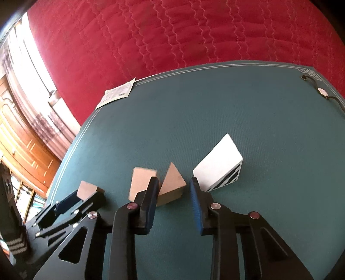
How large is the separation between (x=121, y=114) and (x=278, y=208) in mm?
326

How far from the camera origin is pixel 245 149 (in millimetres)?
139

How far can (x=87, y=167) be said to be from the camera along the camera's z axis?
0.214 metres

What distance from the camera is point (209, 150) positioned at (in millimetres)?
155

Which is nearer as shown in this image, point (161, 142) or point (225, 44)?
point (161, 142)

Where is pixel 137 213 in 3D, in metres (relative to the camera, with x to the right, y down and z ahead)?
(-0.022, 0.042, 0.075)

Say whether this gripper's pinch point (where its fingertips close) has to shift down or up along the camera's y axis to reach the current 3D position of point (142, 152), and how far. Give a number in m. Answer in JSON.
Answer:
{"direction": "up", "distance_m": 0.028}

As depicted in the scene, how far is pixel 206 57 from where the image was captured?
12.55 inches

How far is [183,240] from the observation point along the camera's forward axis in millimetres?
102

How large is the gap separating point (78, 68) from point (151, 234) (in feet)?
2.104

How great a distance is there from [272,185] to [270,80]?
229 millimetres

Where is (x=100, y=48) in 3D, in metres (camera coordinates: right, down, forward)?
(-0.261, -0.353, 0.333)

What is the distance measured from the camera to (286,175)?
101mm

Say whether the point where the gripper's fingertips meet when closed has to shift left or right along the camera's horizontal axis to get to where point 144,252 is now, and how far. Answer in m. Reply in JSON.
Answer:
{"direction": "left", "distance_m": 0.030}

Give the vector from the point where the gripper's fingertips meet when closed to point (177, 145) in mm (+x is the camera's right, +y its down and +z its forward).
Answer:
(5, -38, 46)

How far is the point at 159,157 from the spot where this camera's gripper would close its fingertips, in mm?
52

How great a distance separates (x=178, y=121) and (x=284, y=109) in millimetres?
176

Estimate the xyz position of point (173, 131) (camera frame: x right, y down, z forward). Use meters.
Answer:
(0.001, -0.022, 0.194)

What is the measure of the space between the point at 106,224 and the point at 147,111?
22.3cm

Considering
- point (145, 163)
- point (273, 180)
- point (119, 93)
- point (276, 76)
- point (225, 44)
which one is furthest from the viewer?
point (119, 93)

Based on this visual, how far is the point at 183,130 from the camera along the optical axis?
0.621 feet

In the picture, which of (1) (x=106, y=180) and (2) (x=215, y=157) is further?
(1) (x=106, y=180)

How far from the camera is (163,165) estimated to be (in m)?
0.163

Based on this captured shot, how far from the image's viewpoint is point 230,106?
18.8 cm

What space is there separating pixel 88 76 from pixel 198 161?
1.867ft

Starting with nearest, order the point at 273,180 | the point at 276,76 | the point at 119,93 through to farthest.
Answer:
1. the point at 273,180
2. the point at 276,76
3. the point at 119,93

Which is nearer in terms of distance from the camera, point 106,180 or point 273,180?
point 273,180
